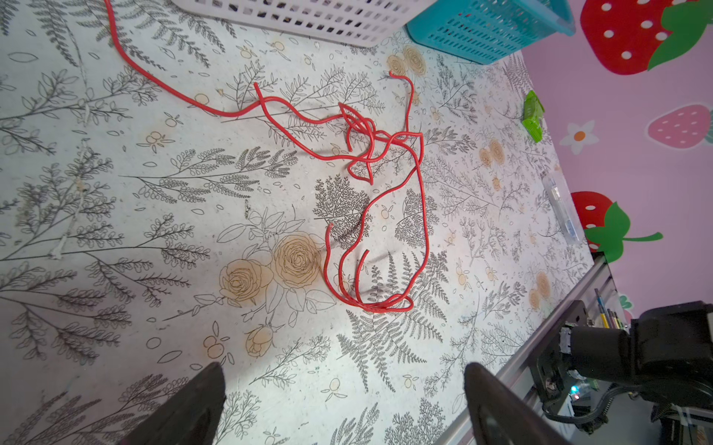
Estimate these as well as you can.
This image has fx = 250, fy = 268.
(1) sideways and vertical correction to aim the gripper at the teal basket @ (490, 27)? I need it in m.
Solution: Right: 0.172 meters, up: 0.157 meters
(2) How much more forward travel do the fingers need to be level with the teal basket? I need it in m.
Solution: Approx. 0.310 meters
